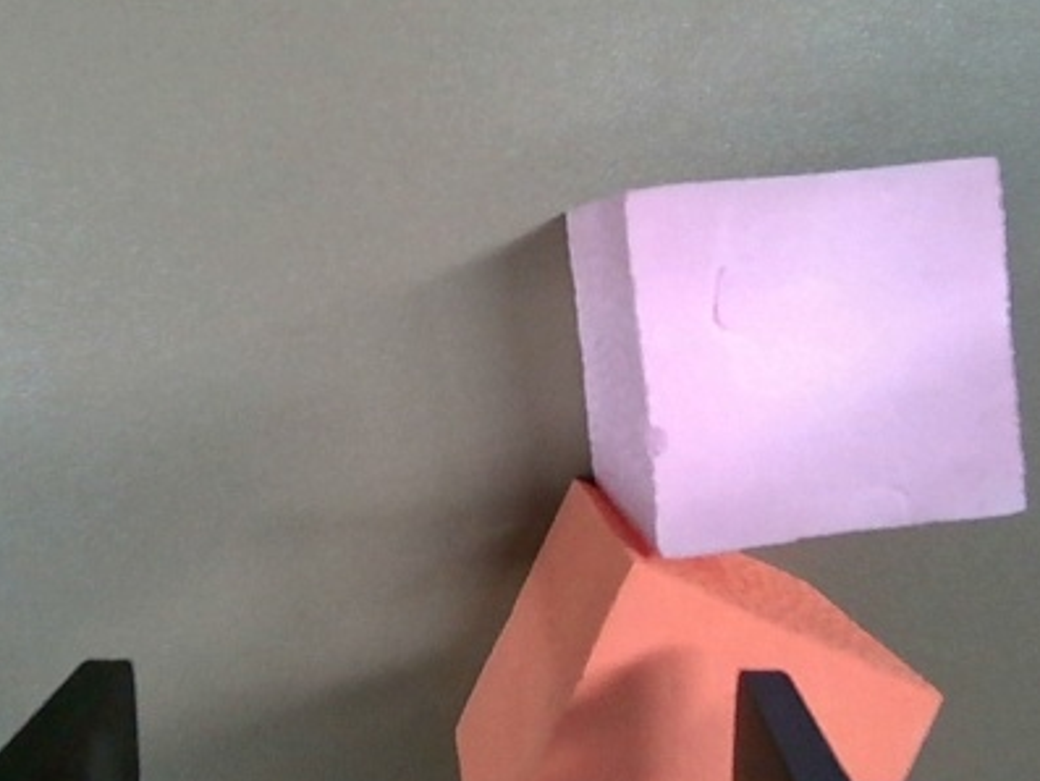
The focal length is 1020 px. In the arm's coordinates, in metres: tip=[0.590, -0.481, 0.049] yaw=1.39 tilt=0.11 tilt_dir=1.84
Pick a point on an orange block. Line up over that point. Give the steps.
Orange block: at (593, 732)
Going straight down, the gripper lands at: (428, 616)
Error right in the picture: about 0.026 m
Error up in the picture: about -0.001 m
Picture right, in the arm's axes = (cos(yaw), sin(yaw)) = (cos(1.39), sin(1.39)) = (0.180, 0.984)
Picture up, in the arm's axes = (-sin(yaw), cos(yaw)) = (-0.984, 0.180)
Move = error right * picture right + error up * picture up = 0.026 * (0.180, 0.984) + (-0.001) * (-0.984, 0.180) = (0.006, 0.025) m
Goal = tip + move = (0.590, -0.481) + (0.006, 0.025) = (0.596, -0.456) m
Distance to move = sqrt(0.006^2 + 0.025^2) = 0.026 m
Lined up to begin with (within 0.02 m)? 0.026 >= 0.02, so no
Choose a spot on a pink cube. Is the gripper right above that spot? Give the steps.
Pink cube: at (797, 339)
Going straight down, the gripper lands at: (428, 616)
Error right in the picture: about 0.059 m
Error up in the picture: about 0.062 m
Picture right, in the arm's axes = (cos(yaw), sin(yaw)) = (cos(1.39), sin(1.39)) = (0.180, 0.984)
Picture up, in the arm's axes = (-sin(yaw), cos(yaw)) = (-0.984, 0.180)
Move = error right * picture right + error up * picture up = 0.059 * (0.180, 0.984) + 0.062 * (-0.984, 0.180) = (-0.050, 0.069) m
Goal = tip + move = (0.590, -0.481) + (-0.050, 0.069) = (0.540, -0.412) m
Distance to move = sqrt((-0.050)^2 + 0.069^2) = 0.085 m
Lined up (within 0.02 m)? 0.085 >= 0.02, so no
